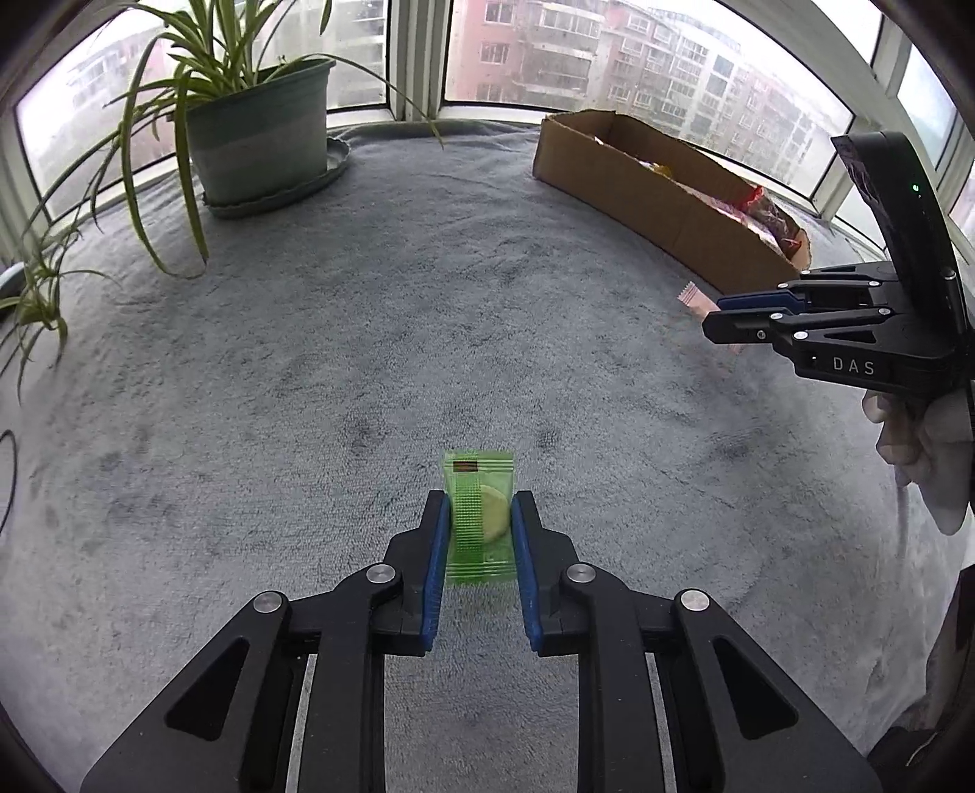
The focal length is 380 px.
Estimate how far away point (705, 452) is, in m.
0.175
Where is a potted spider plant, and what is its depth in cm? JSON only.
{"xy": [248, 122], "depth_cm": 17.3}
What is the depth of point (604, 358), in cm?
19.9
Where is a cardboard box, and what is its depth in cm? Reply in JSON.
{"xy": [607, 177], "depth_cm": 25.3}
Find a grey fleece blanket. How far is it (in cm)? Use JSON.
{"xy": [235, 433], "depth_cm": 15.4}
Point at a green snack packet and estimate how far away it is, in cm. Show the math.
Location: (479, 480)
Edges: (478, 450), (481, 582)
Apparent size = sqrt((481 - 478)^2 + (582 - 450)^2) = 132 px
Actual size ≈ 4.6 cm
Depth = focal length * actual size / apparent size = 380 * 4.6 / 132 = 13.2 cm
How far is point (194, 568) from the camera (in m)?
0.118
